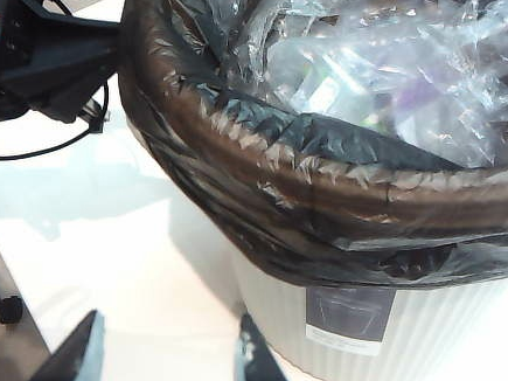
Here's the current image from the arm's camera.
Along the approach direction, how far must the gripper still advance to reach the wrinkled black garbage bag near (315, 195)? 86 mm
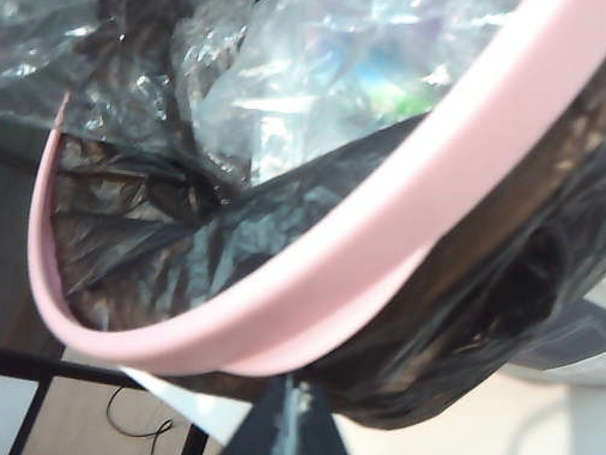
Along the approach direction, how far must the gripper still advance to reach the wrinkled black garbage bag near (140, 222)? 81 mm
